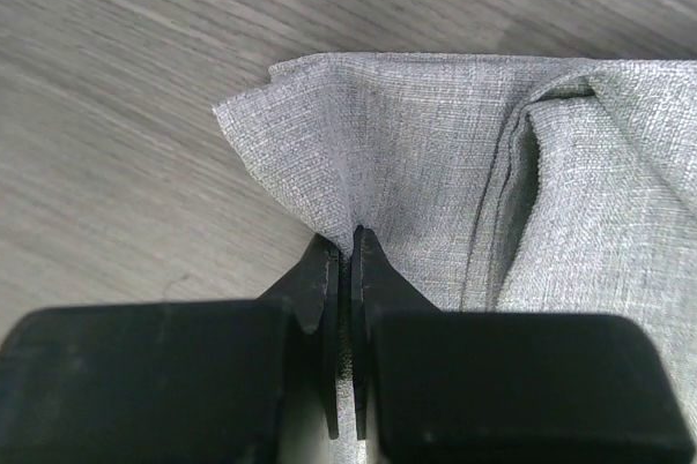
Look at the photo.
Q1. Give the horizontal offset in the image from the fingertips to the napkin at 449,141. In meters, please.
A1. right: 0.030 m

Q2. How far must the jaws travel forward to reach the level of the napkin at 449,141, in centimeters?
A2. approximately 1.4 cm

